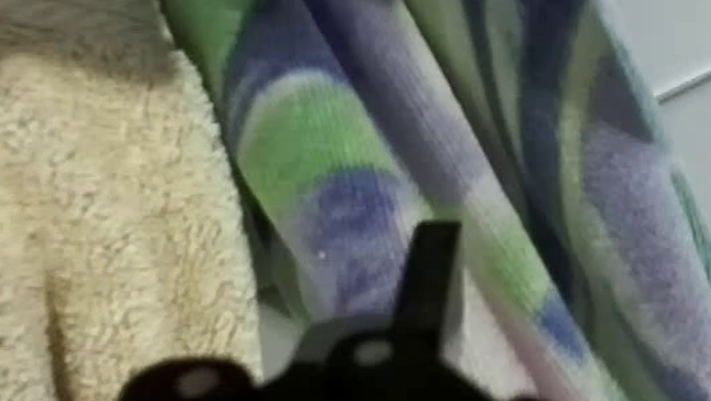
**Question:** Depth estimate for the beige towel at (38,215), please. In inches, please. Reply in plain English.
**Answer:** The camera sees the beige towel at (38,215) at a depth of 8.7 inches.

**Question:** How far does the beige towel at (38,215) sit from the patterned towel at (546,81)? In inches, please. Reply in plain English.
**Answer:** Measured point to point, the patterned towel at (546,81) and the beige towel at (38,215) are 4.3 inches apart.

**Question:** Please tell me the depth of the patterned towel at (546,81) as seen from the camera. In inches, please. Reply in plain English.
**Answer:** The patterned towel at (546,81) appears at a camera distance of 7.8 inches.

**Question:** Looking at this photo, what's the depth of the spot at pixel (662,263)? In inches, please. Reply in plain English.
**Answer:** The distance from the camera to the spot at pixel (662,263) is 7.4 inches.

